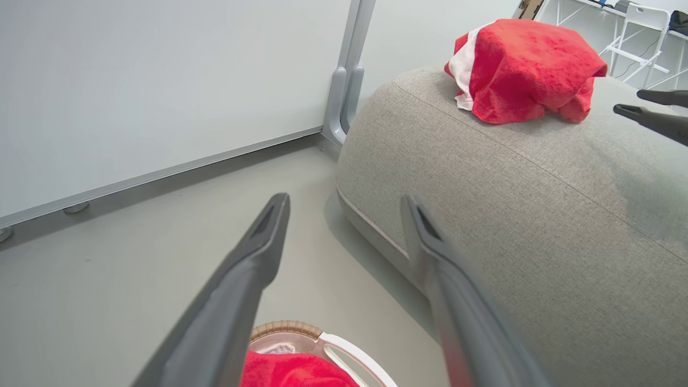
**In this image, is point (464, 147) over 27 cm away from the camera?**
yes

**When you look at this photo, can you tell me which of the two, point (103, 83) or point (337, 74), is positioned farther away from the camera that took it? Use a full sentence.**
In terms of distance to the camera, between point (103, 83) and point (337, 74) the larger belongs to point (337, 74).

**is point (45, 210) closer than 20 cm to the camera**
no

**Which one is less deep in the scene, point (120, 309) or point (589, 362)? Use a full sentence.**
Looking at point (120, 309) and point (589, 362), the camera sits closer to point (589, 362).

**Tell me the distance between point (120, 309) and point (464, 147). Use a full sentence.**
Measured point to point, point (120, 309) and point (464, 147) are 52.2 cm apart.

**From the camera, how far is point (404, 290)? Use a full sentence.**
Point (404, 290) lies at roughly 52.8 cm from the camera.

